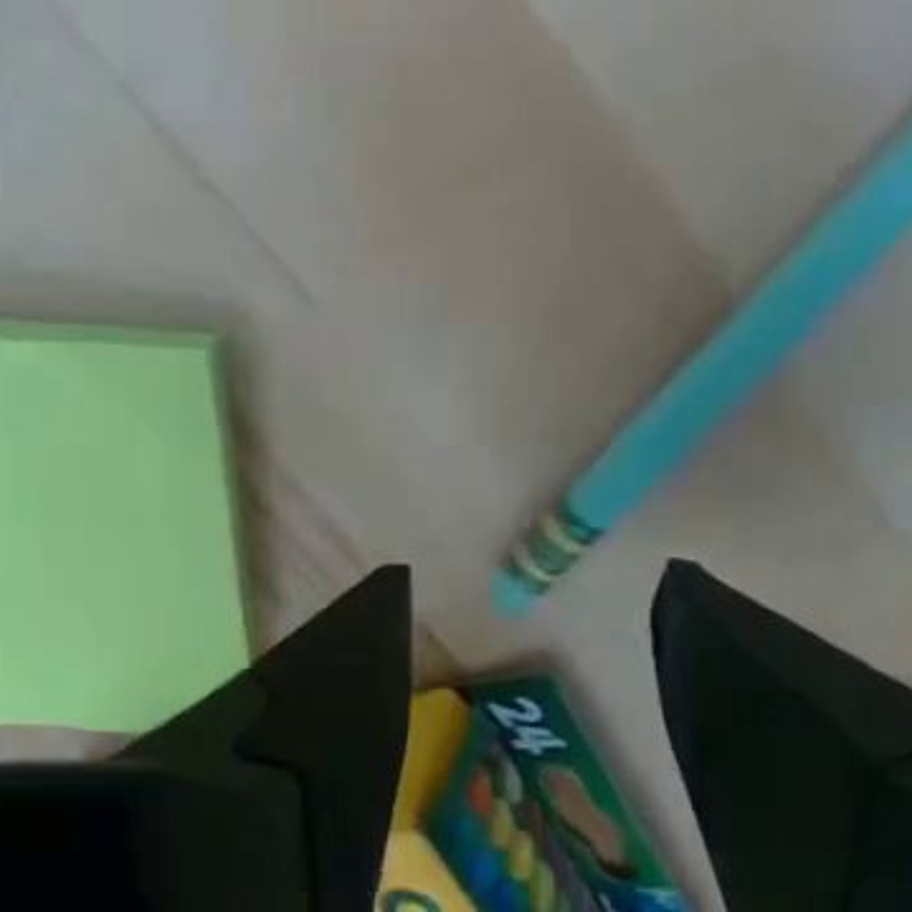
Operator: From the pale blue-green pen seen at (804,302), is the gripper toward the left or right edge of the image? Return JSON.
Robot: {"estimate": "left"}
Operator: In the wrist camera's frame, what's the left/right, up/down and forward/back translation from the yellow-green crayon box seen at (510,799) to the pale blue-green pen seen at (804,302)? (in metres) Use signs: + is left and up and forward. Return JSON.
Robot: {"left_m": -0.031, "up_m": 0.072, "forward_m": -0.039}
